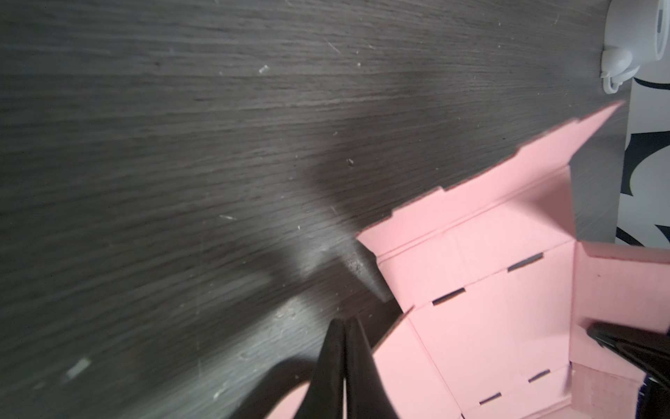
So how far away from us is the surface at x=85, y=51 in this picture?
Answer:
about 68 mm
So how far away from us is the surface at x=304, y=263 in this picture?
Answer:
about 113 mm
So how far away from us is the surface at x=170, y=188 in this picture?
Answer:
about 82 mm
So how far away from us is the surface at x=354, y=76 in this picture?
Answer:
about 114 mm
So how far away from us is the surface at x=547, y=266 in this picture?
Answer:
about 134 mm
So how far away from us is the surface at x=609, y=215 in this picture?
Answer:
about 413 mm
